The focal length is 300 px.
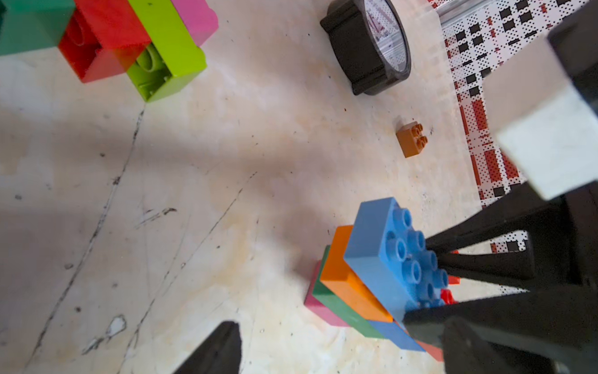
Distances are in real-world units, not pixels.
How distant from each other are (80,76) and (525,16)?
79.3 centimetres

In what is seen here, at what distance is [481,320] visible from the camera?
4.62 inches

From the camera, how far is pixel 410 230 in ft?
0.479

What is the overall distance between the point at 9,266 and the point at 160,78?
86 millimetres

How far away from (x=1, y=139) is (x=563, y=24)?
18.6 cm

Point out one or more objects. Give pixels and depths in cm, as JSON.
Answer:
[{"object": "brown block", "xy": [411, 139], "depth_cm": 34.3}]

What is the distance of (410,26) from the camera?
47.9 centimetres

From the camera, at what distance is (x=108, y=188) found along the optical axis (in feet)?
0.472

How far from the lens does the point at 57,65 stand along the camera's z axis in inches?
5.45

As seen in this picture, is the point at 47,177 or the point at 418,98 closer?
the point at 47,177

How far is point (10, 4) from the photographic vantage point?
0.105 metres

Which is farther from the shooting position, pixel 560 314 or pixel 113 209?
pixel 113 209

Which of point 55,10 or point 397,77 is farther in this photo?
point 397,77

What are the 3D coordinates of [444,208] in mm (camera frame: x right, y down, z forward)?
(215, 30, 419)

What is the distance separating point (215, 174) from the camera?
179 millimetres

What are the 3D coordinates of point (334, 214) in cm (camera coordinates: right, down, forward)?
(3.1, 2.0, 24.5)

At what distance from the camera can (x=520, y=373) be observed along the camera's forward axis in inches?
4.90

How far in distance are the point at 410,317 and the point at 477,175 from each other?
24.46 inches
